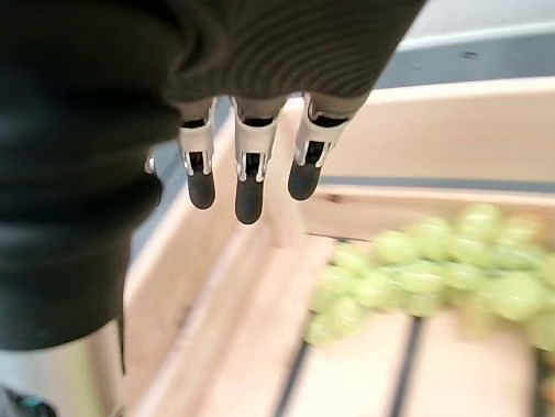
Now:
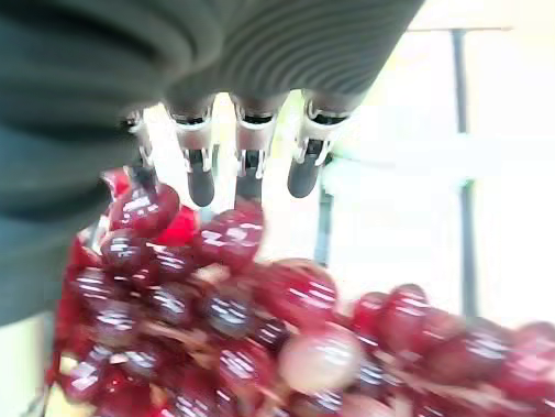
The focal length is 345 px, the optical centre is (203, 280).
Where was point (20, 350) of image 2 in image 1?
on the gripper
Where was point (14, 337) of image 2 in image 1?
on the gripper
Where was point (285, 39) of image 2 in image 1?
on the gripper
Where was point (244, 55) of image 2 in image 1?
on the gripper
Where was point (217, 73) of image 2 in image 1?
on the gripper
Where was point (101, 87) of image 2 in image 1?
on the gripper
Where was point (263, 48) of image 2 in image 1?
on the gripper
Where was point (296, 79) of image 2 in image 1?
on the gripper
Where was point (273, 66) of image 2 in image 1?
on the gripper
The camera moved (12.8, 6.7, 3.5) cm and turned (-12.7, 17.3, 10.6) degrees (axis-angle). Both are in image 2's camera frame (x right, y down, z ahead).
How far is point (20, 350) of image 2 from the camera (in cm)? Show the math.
In image 1: it moves with the camera, so can't triangulate
Estimated depth ≈ 6.6 cm
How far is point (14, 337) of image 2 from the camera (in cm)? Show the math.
In image 1: it moves with the camera, so can't triangulate
Estimated depth ≈ 6.4 cm
